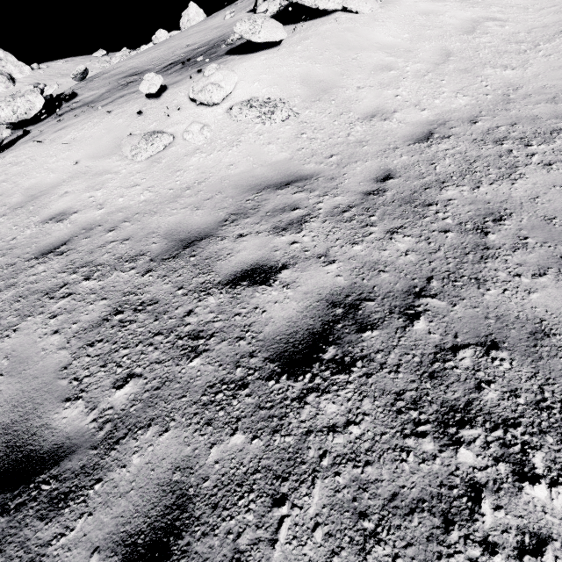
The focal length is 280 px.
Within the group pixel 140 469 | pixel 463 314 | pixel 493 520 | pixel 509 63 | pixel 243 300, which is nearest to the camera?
pixel 493 520

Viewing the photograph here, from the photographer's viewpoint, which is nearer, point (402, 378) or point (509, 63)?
point (402, 378)

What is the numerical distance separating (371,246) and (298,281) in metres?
0.86

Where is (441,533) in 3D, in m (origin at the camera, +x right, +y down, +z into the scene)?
(0.73, 1.15, 1.29)

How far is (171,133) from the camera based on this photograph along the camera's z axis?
5680mm

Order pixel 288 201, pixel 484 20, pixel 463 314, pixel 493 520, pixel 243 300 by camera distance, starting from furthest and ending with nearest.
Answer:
pixel 484 20 → pixel 288 201 → pixel 243 300 → pixel 463 314 → pixel 493 520

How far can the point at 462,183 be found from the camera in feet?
11.0

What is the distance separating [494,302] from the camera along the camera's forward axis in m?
2.12

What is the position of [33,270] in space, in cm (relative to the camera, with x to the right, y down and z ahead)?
(-327, -13, 372)

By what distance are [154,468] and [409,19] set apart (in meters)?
9.55

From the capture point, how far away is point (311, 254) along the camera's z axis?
9.65 ft

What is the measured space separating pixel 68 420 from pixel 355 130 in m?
5.46

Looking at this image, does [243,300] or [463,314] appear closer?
[463,314]

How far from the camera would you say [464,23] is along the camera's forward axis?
6453 millimetres

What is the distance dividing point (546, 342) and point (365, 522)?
1616 millimetres

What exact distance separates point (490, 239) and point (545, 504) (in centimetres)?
209

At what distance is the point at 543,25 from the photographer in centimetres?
621

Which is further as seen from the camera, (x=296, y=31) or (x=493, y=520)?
(x=296, y=31)

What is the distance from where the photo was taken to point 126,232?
3965 mm

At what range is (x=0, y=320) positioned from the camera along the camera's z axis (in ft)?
10.1

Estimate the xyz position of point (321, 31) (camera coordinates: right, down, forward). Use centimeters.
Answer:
(93, -566, 637)

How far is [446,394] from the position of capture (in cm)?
171

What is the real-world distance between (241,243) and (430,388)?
2354 mm
